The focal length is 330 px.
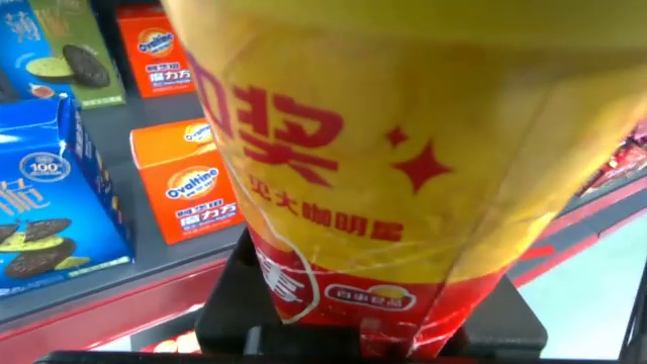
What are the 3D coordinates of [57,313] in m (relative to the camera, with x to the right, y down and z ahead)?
(-0.208, 0.096, 0.259)

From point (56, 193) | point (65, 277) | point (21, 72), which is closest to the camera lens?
point (56, 193)

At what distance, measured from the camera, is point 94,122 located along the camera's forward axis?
1.247ft

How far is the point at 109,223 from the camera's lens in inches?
9.63

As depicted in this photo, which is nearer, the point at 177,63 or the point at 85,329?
the point at 85,329

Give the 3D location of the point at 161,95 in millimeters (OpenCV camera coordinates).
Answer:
(-211, -118, 429)

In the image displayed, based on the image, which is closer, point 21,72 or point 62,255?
point 62,255

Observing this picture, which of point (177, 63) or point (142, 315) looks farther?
point (177, 63)

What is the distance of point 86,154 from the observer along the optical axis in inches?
8.52

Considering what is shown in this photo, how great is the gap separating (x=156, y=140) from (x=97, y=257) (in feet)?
0.361

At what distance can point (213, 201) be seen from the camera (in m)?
0.283

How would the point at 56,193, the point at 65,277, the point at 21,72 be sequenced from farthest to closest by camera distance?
1. the point at 21,72
2. the point at 65,277
3. the point at 56,193

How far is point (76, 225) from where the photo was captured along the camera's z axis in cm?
23.2

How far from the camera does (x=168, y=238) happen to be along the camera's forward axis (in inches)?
11.48

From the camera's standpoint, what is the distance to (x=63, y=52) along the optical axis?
33.6 centimetres

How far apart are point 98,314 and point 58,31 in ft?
0.882

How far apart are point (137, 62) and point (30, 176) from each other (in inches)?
9.59

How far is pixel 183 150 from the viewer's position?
0.235 meters

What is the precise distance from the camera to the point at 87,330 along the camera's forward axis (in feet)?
0.896

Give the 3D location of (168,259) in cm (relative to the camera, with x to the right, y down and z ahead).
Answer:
(-13.8, 6.2, 29.4)

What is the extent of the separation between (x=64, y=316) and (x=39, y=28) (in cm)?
26.4
